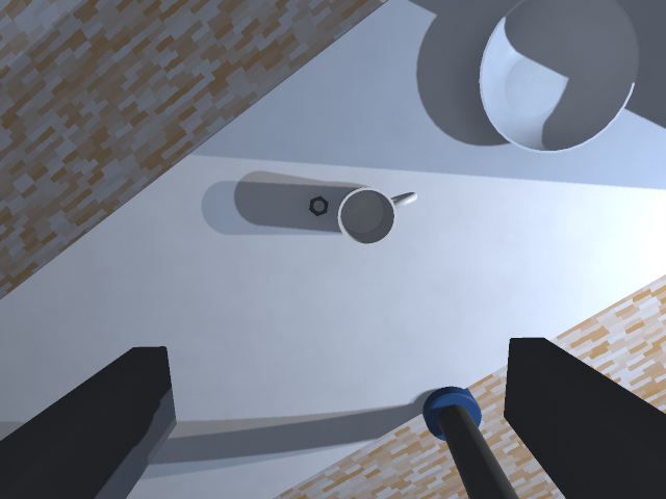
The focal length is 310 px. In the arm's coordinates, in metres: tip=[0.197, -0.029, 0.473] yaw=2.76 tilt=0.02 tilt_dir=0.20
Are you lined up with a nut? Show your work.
Nut: at (312, 208)
Where the gripper would land: (339, 222)
Gap right in the picture ≈ -0.038 m
Gap up in the picture ≈ 0.024 m
Picture right, in the arm's axes = (cos(yaw), sin(yaw)) = (cos(2.76), sin(2.76)) = (-0.928, 0.372)
Picture up, in the arm's axes = (-sin(yaw), cos(yaw)) = (-0.372, -0.928)
Move = gap right · picture right + gap up · picture up = -0.038 · (-0.928, 0.372) + 0.024 · (-0.372, -0.928) = (0.026, -0.036) m
Target = tip + move = (0.197, -0.029) + (0.026, -0.036) = (0.223, -0.065) m
Distance to move = √(0.026² + (-0.036)²) = 0.044 m
Lined up (within 0.02 m)? 0.044 ≥ 0.02, so no
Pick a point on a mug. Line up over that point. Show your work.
Mug: at (369, 214)
Where the gripper would land: (339, 222)
Gap right in the picture ≈ 0.046 m
Gap up in the picture ≈ 0.012 m
Picture right, in the arm's axes = (cos(yaw), sin(yaw)) = (cos(2.76), sin(2.76)) = (-0.928, 0.372)
Picture up, in the arm's axes = (-sin(yaw), cos(yaw)) = (-0.372, -0.928)
Move = gap right · picture right + gap up · picture up = 0.046 · (-0.928, 0.372) + 0.012 · (-0.372, -0.928) = (-0.047, 0.006) m
Target = tip + move = (0.197, -0.029) + (-0.047, 0.006) = (0.150, -0.023) m
Distance to move = √((-0.047)² + 0.006²) = 0.047 m
Lined up already (within 0.02 m)? 0.047 ≥ 0.02, so no
